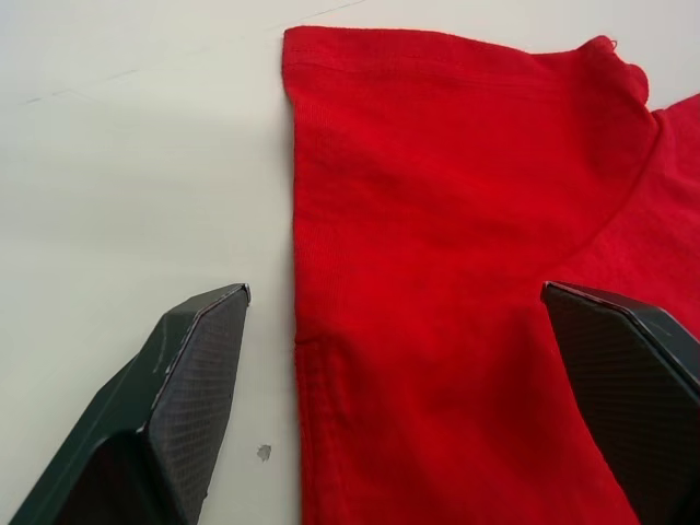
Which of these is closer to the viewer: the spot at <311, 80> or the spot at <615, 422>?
spot at <615, 422>

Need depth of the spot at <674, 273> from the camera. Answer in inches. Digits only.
4.8

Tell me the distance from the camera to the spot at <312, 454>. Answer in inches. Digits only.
3.3

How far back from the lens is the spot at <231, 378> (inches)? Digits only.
3.1

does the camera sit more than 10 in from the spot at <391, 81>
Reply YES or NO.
NO

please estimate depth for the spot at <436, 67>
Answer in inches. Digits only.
6.1

